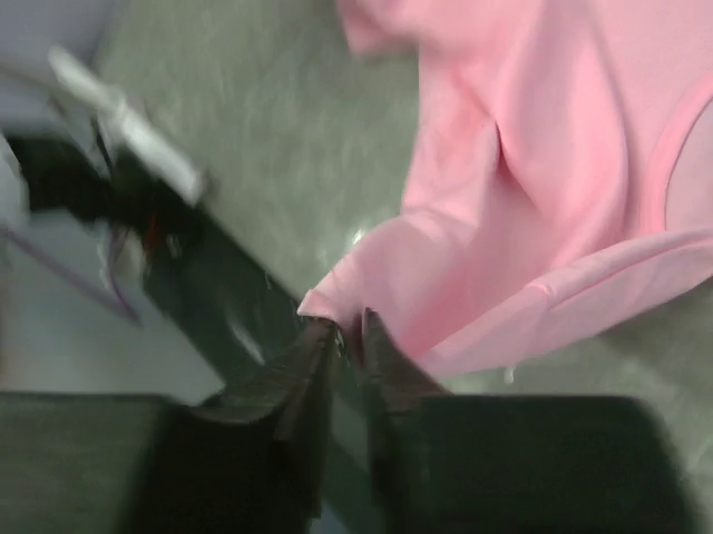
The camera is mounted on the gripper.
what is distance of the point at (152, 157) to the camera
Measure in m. Roughly 0.523m.
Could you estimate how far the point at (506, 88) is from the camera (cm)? Close to 31.0cm.
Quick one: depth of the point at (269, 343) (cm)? It's 43.9cm away.
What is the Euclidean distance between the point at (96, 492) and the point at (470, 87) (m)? Straight line: 0.367m.
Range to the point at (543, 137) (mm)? I'd say 306mm.
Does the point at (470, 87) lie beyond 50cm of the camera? nope
